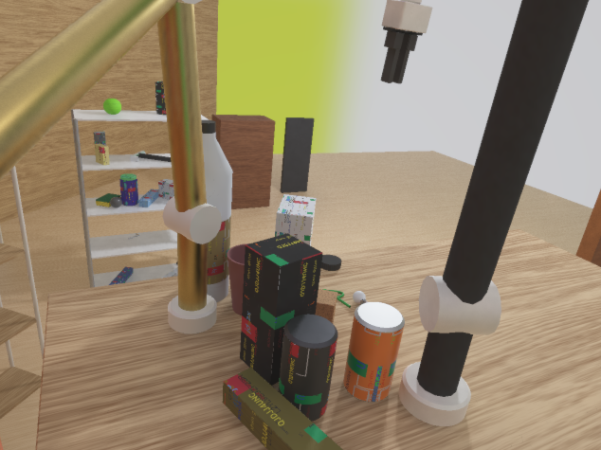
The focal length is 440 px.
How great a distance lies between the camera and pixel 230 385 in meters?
0.55

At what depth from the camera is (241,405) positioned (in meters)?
0.53

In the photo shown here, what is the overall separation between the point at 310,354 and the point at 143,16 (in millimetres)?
395

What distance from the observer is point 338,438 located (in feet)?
1.74

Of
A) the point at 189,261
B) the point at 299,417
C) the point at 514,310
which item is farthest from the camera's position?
the point at 514,310

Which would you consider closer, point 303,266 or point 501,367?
point 303,266

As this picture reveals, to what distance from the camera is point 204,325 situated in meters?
0.69

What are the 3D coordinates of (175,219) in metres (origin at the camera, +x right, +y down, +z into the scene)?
(-0.179, -0.008, 0.627)

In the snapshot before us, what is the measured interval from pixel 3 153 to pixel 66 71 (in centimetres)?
8.9

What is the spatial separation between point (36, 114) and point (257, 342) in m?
0.40

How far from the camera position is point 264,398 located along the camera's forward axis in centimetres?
53.2

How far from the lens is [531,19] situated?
1.262 ft

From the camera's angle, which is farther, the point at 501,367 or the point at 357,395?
the point at 501,367

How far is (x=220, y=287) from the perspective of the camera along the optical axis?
770 mm

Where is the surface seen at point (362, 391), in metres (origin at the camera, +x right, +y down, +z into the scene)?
(0.083, 0.223, 0.581)

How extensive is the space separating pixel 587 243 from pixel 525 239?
4.587ft

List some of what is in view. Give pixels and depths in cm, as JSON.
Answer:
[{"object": "cap", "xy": [331, 262], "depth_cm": 92.7}, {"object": "can", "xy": [373, 351], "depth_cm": 55.4}, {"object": "box", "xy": [275, 297], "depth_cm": 54.7}]

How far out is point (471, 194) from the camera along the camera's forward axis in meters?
0.47
